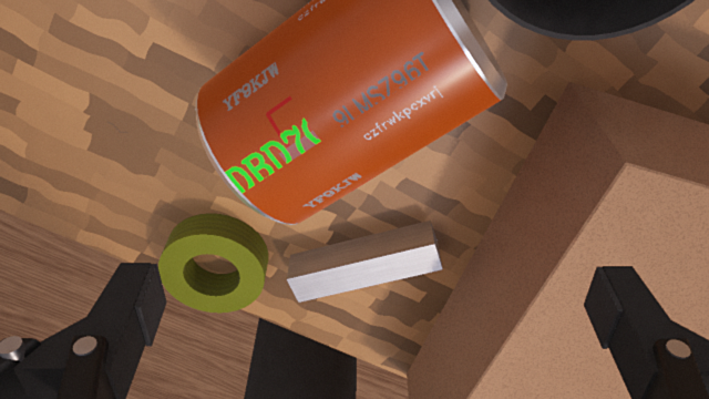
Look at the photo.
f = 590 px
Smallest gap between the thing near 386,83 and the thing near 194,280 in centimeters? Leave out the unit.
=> 5
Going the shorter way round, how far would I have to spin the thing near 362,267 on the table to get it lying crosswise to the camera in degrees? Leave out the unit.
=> 18
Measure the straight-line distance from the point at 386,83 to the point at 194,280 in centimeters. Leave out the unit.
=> 19
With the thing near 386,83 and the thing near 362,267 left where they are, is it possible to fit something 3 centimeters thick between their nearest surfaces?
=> Yes
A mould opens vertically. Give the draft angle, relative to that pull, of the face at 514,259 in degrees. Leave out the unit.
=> 0
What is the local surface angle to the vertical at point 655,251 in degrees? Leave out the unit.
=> 90
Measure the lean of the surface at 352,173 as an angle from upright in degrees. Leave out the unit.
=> 60
